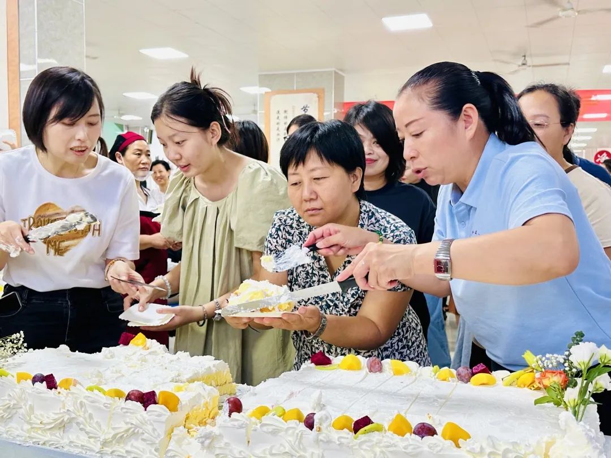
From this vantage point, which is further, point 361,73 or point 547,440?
point 361,73

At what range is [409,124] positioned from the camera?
156cm

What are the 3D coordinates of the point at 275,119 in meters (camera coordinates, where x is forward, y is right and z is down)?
(10.20, -0.51, -1.84)

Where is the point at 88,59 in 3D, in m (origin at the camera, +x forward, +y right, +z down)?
(9.76, -3.49, -2.73)

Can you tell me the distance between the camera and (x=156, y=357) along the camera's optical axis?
183cm

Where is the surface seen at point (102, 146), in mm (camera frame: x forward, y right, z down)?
(2859, -958, -390)

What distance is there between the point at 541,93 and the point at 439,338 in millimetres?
1215

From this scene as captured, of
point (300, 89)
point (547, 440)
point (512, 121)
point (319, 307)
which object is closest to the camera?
point (547, 440)

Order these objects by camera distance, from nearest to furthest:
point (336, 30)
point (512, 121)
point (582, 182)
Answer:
point (512, 121) < point (582, 182) < point (336, 30)

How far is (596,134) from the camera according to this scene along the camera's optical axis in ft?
49.5

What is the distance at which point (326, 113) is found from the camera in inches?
402

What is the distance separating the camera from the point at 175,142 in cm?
218

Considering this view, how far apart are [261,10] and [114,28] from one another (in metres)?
2.20

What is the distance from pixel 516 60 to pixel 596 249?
8.70m

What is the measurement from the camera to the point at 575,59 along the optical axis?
30.6ft

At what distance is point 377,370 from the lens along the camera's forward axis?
1.71 metres

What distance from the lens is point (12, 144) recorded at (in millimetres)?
3750

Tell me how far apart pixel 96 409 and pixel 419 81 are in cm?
115

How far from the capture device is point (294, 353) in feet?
7.37

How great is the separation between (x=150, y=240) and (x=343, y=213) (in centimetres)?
154

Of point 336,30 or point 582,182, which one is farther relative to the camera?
point 336,30

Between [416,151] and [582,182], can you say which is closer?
[416,151]

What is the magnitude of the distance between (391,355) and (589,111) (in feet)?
35.4
